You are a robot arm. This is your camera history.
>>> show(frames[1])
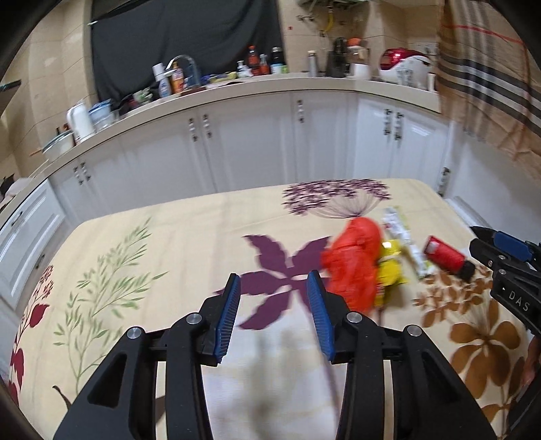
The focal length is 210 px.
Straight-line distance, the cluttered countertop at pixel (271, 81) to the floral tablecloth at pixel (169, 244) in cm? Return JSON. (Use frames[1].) {"estimate_cm": 82.7}
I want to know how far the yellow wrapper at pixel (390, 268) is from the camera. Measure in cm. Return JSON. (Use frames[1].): {"estimate_cm": 15.6}
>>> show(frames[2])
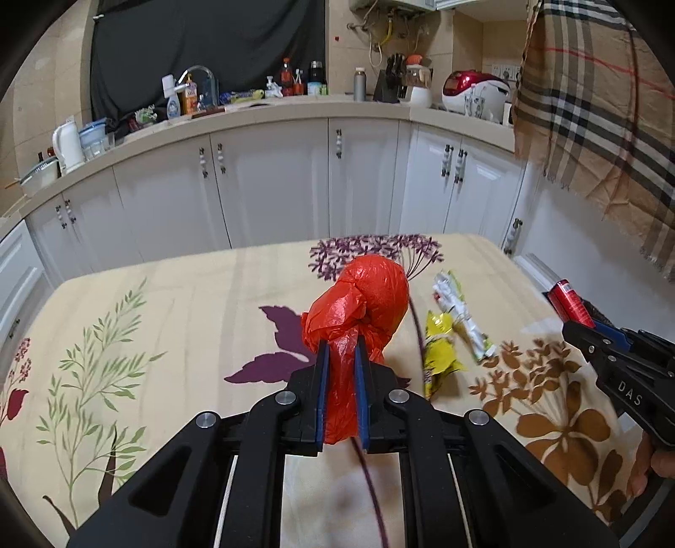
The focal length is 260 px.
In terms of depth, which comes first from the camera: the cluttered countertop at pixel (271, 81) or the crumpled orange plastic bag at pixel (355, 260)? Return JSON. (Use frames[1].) {"estimate": "crumpled orange plastic bag"}
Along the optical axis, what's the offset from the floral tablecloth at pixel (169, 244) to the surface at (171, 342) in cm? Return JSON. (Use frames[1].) {"estimate_cm": -18.4}
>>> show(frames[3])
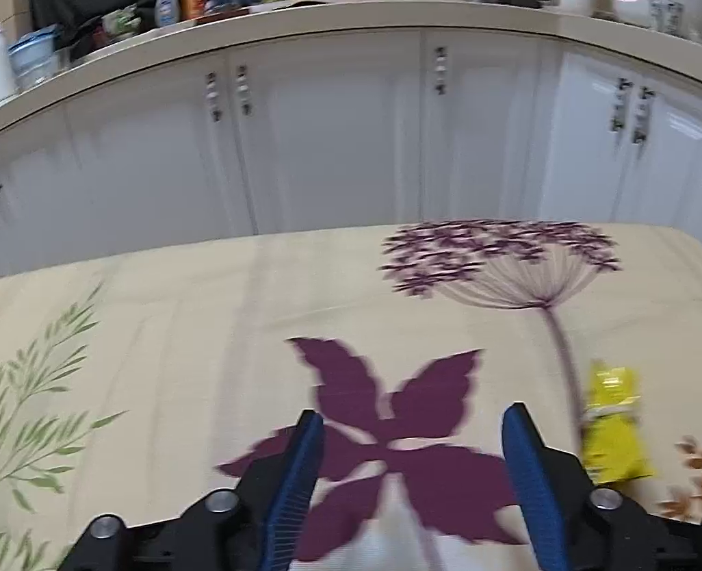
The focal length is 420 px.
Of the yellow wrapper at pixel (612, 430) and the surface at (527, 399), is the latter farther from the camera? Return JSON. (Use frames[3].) {"estimate": true}
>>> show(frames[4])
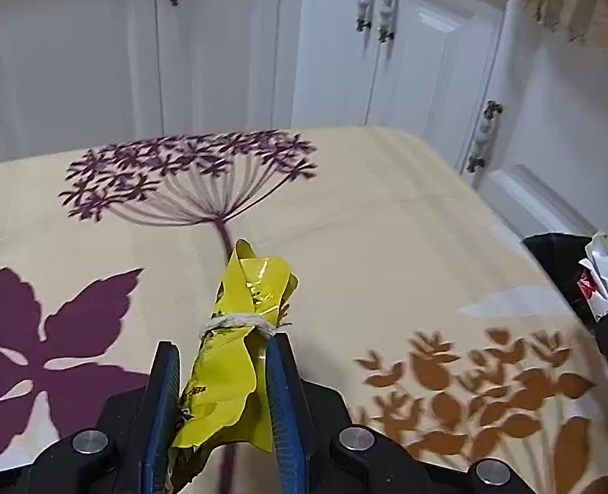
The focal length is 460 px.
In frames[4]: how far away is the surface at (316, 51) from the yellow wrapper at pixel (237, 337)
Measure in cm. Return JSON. {"estimate_cm": 99.0}
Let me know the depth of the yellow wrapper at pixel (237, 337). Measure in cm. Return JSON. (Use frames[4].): {"estimate_cm": 12.1}
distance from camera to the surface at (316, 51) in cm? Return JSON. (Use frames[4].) {"estimate_cm": 98.8}
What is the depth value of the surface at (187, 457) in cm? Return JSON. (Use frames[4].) {"estimate_cm": 9.3}
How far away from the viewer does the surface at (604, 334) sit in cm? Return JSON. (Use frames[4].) {"estimate_cm": 15.7}
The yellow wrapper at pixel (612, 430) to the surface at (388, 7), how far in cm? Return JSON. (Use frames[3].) {"estimate_cm": 88.7}
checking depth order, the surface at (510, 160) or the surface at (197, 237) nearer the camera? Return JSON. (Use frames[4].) {"estimate": "surface at (197, 237)"}
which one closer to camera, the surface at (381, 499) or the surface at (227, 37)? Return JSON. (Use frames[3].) {"estimate": "surface at (381, 499)"}
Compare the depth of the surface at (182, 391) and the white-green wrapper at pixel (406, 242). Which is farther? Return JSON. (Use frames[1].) {"estimate": "white-green wrapper at pixel (406, 242)"}
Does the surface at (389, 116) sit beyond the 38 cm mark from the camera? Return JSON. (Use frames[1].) {"estimate": true}
